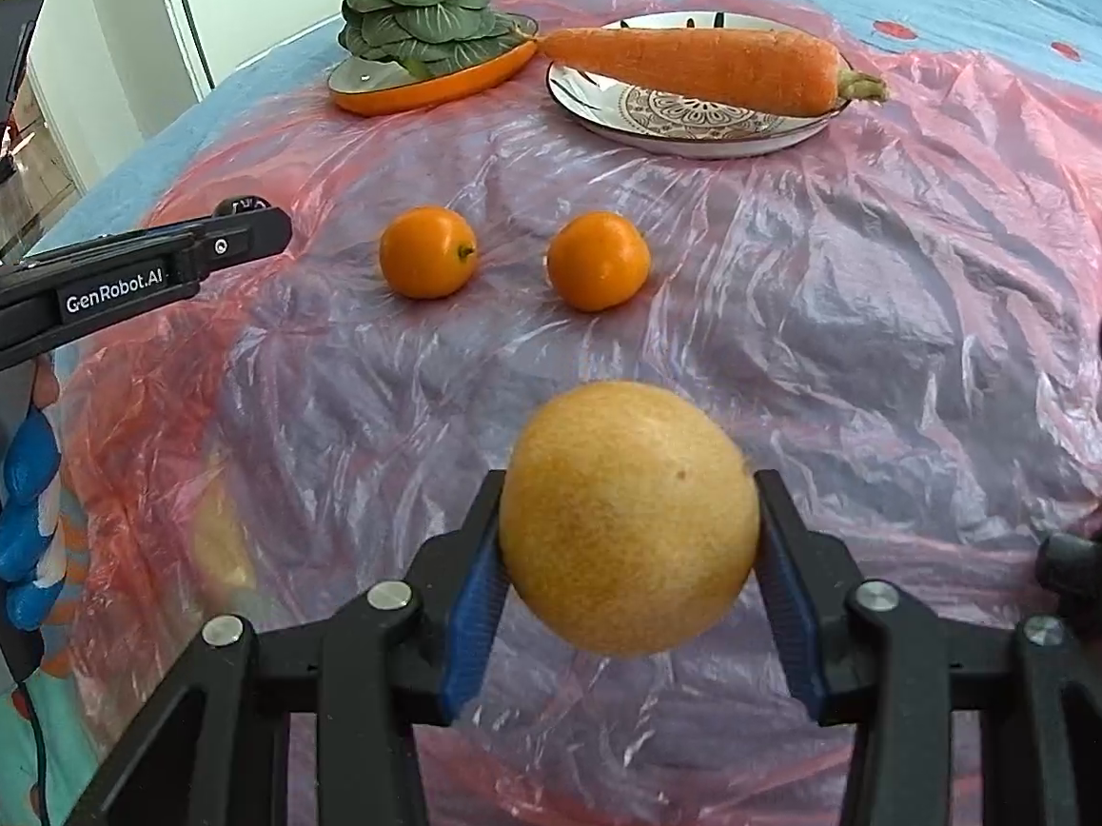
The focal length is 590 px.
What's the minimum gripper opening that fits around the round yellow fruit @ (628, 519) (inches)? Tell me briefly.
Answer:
The estimated width of the round yellow fruit @ (628, 519) is 1.8 inches.
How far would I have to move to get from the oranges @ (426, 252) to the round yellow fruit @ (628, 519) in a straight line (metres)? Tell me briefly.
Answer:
The estimated distance from the round yellow fruit @ (628, 519) to the oranges @ (426, 252) is 0.171 metres.
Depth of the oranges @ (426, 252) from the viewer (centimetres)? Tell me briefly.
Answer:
The distance between the lens and the oranges @ (426, 252) is 22.5 centimetres.
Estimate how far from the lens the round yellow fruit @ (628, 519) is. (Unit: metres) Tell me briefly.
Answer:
In this image, the depth of the round yellow fruit @ (628, 519) is roughly 0.088 metres.
